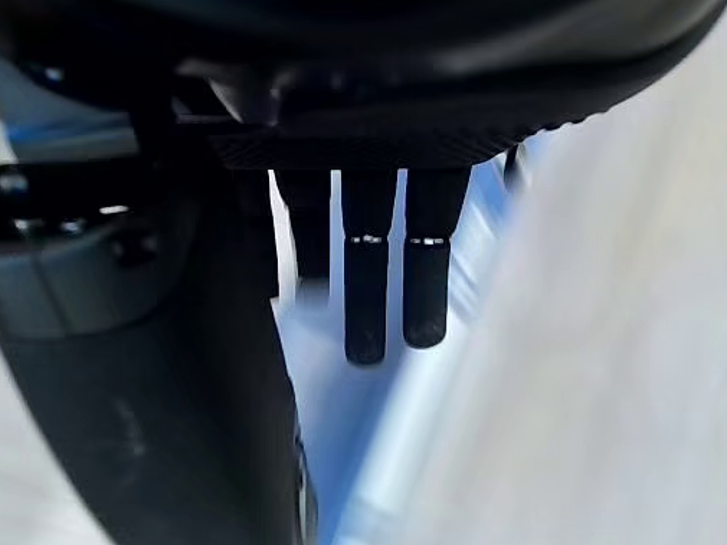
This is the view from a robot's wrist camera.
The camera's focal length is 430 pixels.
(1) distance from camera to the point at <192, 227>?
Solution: about 5.9 centimetres
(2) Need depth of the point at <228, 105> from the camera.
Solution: about 5.7 centimetres
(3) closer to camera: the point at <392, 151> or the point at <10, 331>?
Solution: the point at <10, 331>
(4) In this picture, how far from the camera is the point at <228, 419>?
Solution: about 6.7 centimetres
